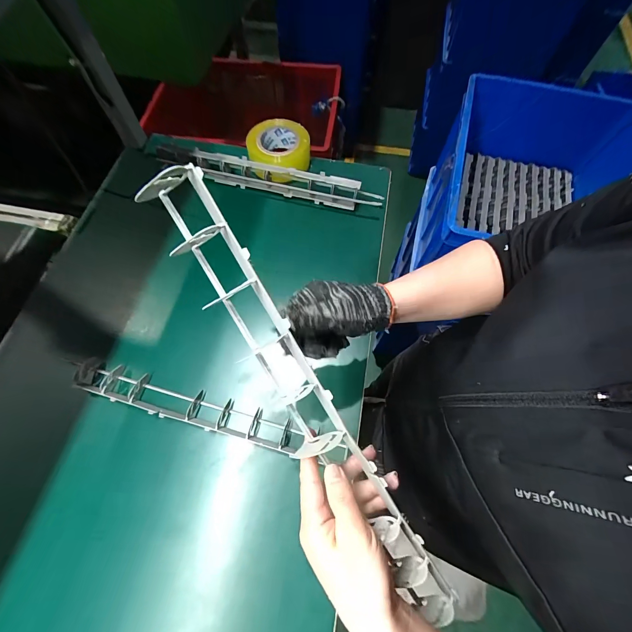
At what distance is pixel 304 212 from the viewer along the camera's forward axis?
0.640 m

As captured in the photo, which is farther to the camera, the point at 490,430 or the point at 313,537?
the point at 313,537

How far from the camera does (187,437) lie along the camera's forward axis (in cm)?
45.0

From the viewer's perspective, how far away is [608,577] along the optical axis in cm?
14.6

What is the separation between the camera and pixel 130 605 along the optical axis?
1.221 feet

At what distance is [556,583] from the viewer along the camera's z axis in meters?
0.167

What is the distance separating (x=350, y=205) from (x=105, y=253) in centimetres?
48.9

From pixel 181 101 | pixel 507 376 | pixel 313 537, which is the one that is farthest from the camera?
pixel 181 101

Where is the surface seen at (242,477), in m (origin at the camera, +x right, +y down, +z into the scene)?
(-0.105, 0.230, 0.431)

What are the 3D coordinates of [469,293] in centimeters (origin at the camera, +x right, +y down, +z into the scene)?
(17.3, -2.5, 34.0)

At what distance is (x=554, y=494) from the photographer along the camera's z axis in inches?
6.68

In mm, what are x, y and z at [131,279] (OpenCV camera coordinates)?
(-348, -68, 570)

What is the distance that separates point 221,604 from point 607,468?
44.1 cm

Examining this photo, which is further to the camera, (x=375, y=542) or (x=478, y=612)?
(x=478, y=612)

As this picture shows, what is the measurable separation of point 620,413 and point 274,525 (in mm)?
403

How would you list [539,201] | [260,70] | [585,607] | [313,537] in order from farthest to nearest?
[260,70], [539,201], [313,537], [585,607]

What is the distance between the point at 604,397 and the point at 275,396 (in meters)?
0.387

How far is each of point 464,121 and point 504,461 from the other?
0.763 m

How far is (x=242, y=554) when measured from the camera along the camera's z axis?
1.297 ft

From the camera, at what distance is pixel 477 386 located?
0.232 metres

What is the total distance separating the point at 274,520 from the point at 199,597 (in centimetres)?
11.8

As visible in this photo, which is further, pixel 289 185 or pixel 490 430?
pixel 289 185

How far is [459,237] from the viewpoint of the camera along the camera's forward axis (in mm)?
598
